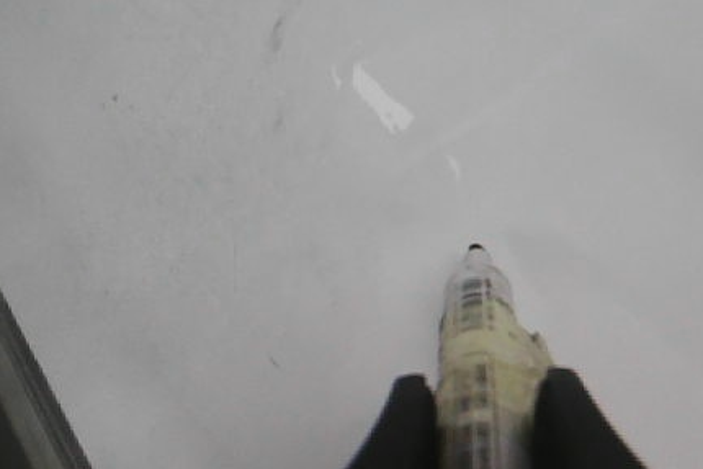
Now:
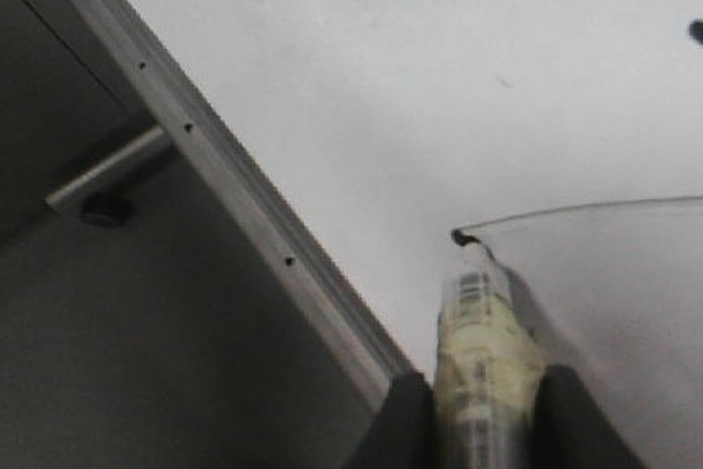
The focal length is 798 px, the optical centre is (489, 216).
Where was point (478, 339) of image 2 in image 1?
moved
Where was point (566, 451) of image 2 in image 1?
on the gripper
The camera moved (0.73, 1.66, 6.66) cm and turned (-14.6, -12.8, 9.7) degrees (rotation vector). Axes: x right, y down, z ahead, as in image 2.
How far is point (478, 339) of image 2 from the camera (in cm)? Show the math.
Match in image 1: it moved, so can't triangulate
Depth by eye: about 12.5 cm
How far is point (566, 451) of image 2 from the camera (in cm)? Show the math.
Match in image 1: it moves with the camera, so can't triangulate
Depth by eye: about 9.0 cm
